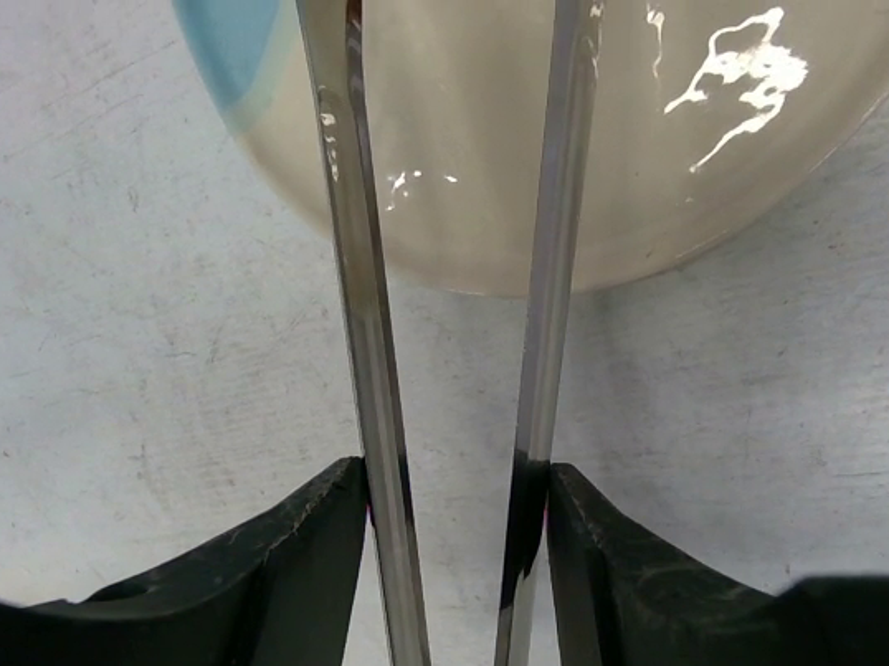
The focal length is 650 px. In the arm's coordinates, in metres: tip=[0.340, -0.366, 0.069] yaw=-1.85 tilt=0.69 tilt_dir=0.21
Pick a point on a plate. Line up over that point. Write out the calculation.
Plate: pixel (727, 98)
Going straight down, the gripper lands at: (528, 410)
Error right in the image ≈ 0.050 m
Error up in the image ≈ 0.084 m
Image right, in the arm's axes = (cos(yaw), sin(yaw)) = (cos(-1.85), sin(-1.85)) = (-0.276, -0.961)
Image up, in the arm's axes = (-sin(yaw), cos(yaw)) = (0.961, -0.276)
Move = error right × image right + error up × image up = 0.050 × (-0.276, -0.961) + 0.084 × (0.961, -0.276) = (0.067, -0.071) m
Goal = tip + move = (0.340, -0.366) + (0.067, -0.071) = (0.407, -0.437) m
Distance to move = √(0.067² + (-0.071)²) = 0.098 m
Lined up already (within 0.02 m)? 0.098 ≥ 0.02, so no
